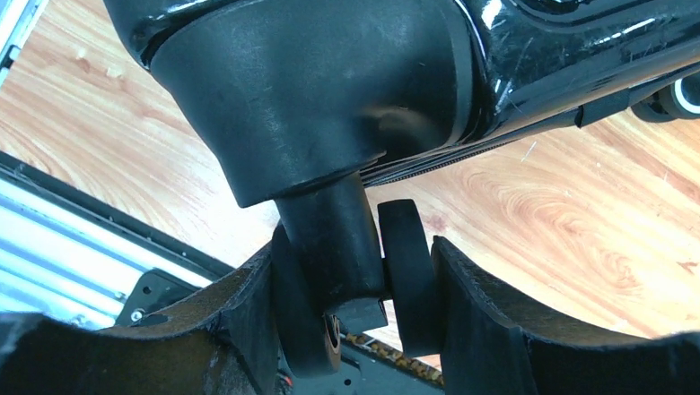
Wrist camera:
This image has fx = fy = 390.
Input: So how far away from us is pixel (x=650, y=326) in this picture? A rough figure will do.
Output: 36 cm
Input: So how far away from us is pixel (x=477, y=79) in this picture? A rough figure will do.
Output: 11 cm
Input: So how far away from us is pixel (x=498, y=258) in this picture? A rough figure will do.
Output: 34 cm
Input: So how far away from us is pixel (x=296, y=281) in this picture? A rough figure will do.
Output: 12 cm
Input: So how far away from us is pixel (x=359, y=299) in this picture? A rough figure will do.
Output: 12 cm
Input: So how far away from us is pixel (x=54, y=4) in this picture? A rough figure will do.
Output: 29 cm
Input: So how far away from us is pixel (x=645, y=283) in this picture? A rough figure will do.
Output: 36 cm
